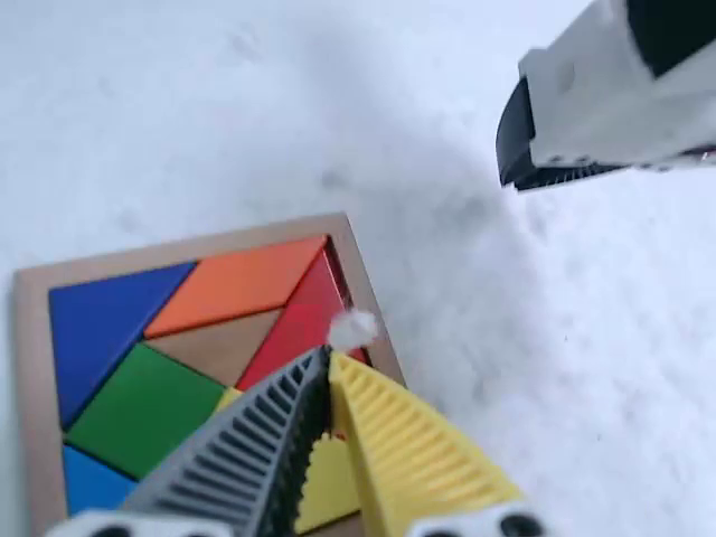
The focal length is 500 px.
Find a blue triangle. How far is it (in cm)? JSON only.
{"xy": [102, 320], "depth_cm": 16.9}
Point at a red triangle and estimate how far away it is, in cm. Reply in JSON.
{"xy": [297, 324], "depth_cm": 18.2}
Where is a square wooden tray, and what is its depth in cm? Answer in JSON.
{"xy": [361, 274], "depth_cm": 19.8}
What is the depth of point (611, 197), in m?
0.25
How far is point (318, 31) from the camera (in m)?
0.26
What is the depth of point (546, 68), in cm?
15.6
